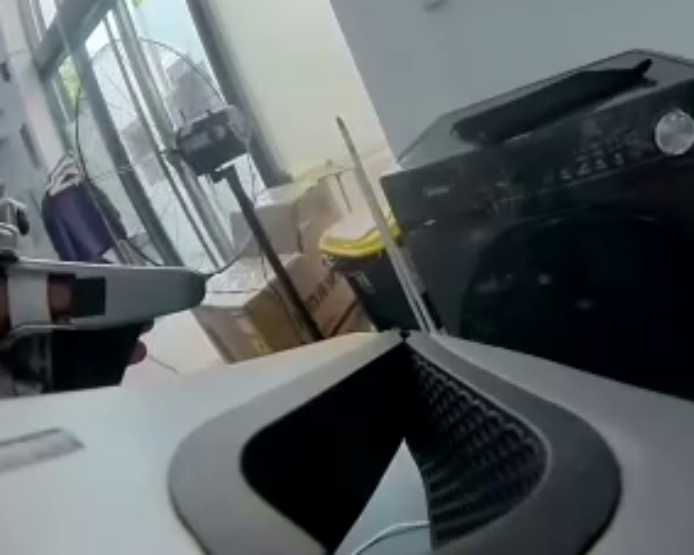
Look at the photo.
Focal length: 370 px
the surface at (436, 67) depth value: 1.08 m.
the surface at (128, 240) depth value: 3.44 m.
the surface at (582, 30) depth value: 0.79 m.
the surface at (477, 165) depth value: 0.52 m.
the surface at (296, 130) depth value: 1.87 m.
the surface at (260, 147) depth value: 2.05 m.
